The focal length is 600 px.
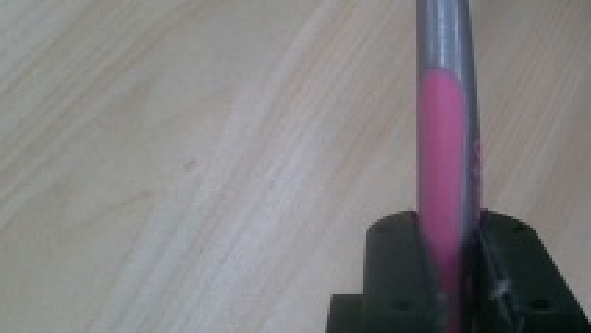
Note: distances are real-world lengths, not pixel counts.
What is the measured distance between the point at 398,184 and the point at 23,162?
0.11 m

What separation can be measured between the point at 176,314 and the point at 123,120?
62mm

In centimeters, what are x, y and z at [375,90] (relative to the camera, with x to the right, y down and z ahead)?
(2.7, -2.5, 19.8)

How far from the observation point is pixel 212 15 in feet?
0.69

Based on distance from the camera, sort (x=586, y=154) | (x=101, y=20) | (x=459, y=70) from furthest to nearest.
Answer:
(x=101, y=20) > (x=586, y=154) > (x=459, y=70)

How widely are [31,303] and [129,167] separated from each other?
4.5 cm

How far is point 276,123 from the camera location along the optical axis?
7.57 inches

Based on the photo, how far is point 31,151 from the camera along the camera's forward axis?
0.19 metres

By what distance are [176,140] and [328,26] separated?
64 millimetres

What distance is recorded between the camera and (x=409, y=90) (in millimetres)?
198

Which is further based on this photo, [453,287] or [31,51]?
[31,51]

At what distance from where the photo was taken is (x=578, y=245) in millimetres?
174

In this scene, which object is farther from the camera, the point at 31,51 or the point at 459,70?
the point at 31,51

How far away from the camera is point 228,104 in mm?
195

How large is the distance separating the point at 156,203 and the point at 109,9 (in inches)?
2.77

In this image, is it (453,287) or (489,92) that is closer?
(453,287)

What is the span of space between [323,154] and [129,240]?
0.06 metres

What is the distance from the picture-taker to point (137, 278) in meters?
0.17

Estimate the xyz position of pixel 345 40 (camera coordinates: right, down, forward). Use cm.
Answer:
(1.7, -4.2, 20.6)

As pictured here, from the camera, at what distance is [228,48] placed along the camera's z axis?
204 millimetres

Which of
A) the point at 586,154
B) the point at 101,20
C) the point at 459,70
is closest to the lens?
the point at 459,70

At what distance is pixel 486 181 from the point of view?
0.18m

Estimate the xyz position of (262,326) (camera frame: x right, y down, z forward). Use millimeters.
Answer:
(-9, 44, 165)
